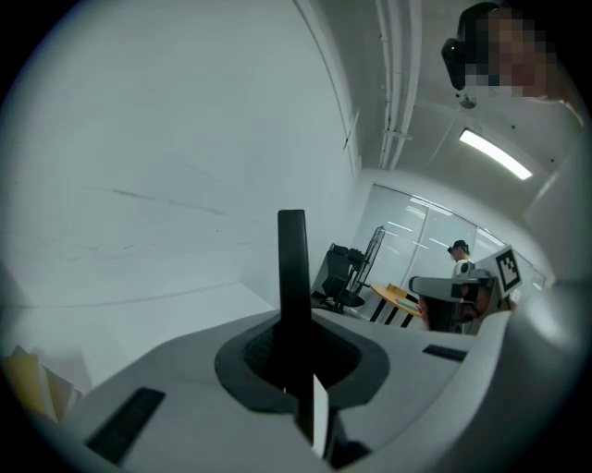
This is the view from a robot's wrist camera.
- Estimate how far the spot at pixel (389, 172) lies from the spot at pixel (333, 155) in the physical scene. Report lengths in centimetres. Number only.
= 203.1
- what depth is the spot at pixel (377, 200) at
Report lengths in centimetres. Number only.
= 241.5
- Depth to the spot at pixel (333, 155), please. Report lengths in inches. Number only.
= 44.3
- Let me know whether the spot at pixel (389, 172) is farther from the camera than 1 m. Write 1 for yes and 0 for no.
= 1
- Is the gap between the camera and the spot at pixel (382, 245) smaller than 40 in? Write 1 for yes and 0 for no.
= 0
